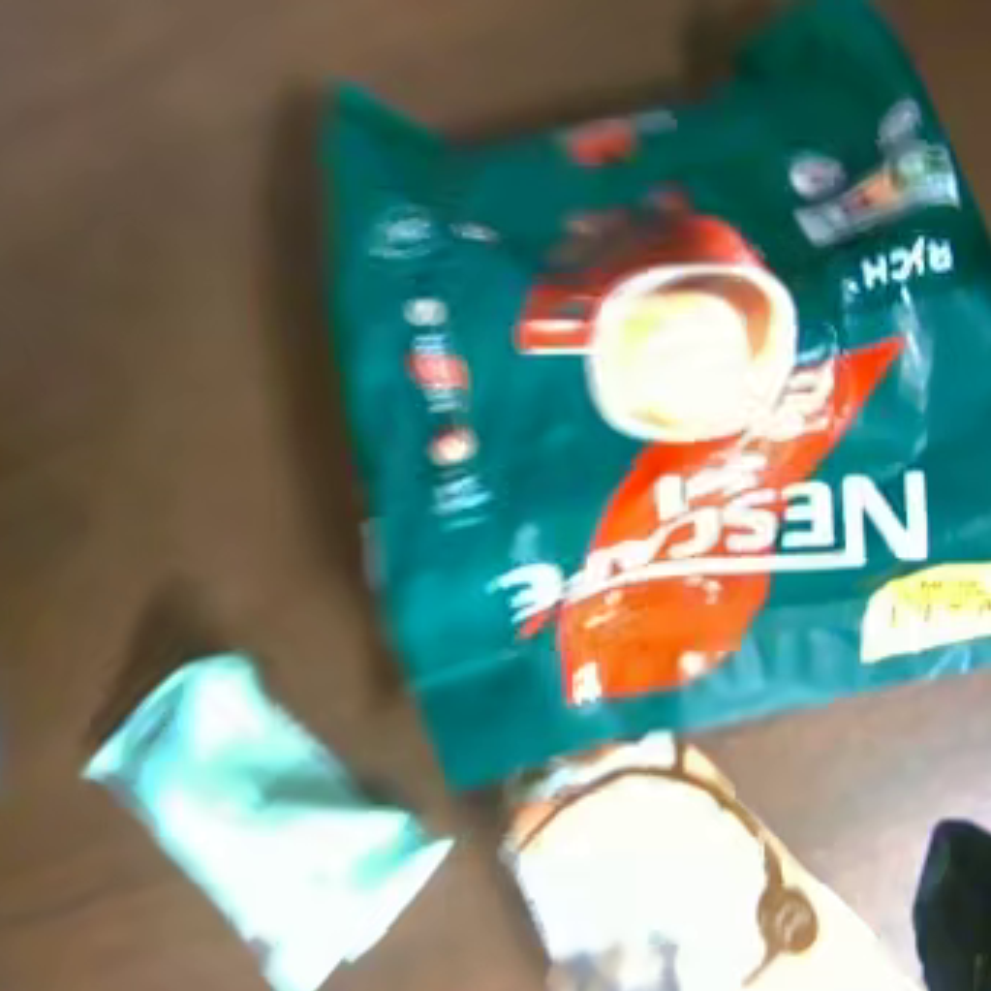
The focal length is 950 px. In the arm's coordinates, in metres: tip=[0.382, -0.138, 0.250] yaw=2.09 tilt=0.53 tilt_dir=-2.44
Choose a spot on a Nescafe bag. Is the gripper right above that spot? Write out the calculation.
Nescafe bag: pixel (696, 507)
Going straight down, the gripper lands at: (522, 686)
Offset right in the picture: about 0.051 m
Offset up in the picture: about 0.055 m
Picture right, in the arm's axes = (cos(yaw), sin(yaw)) = (cos(2.09), sin(2.09)) = (-0.496, 0.868)
Picture up, in the arm's axes = (-sin(yaw), cos(yaw)) = (-0.868, -0.496)
Move = offset right * picture right + offset up * picture up = 0.051 * (-0.496, 0.868) + 0.055 * (-0.868, -0.496) = (-0.073, 0.017) m
Goal = tip + move = (0.382, -0.138) + (-0.073, 0.017) = (0.309, -0.121) m
Distance to move = sqrt((-0.073)^2 + 0.017^2) = 0.075 m
Lined up (within 0.02 m)? 0.075 >= 0.02, so no
